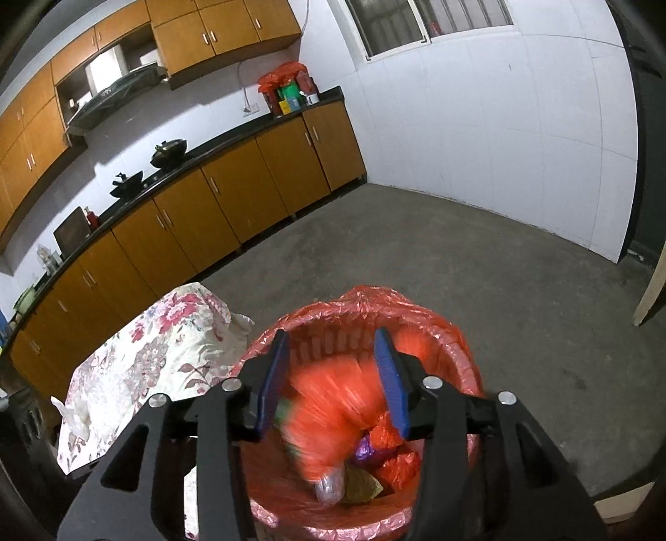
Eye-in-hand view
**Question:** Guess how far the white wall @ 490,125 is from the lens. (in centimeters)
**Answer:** ~89.9cm

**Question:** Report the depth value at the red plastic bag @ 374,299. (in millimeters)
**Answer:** ~316mm

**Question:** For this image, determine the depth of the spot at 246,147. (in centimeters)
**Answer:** ~150.2cm

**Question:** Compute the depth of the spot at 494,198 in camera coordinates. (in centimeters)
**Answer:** ~114.1cm

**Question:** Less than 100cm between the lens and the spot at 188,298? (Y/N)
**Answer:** Y

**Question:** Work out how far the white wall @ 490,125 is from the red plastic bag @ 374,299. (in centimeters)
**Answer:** ~116.4cm

